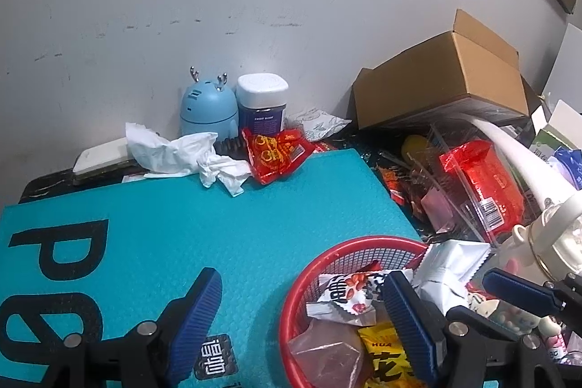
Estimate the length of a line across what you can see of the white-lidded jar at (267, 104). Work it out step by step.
True span ≈ 6.7 cm
Edge pixels: (238, 104), (286, 104)
Span in the image = 286 − 238 = 48 px
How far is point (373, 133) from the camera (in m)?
0.49
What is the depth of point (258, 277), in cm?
26.3
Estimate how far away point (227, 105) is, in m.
0.34
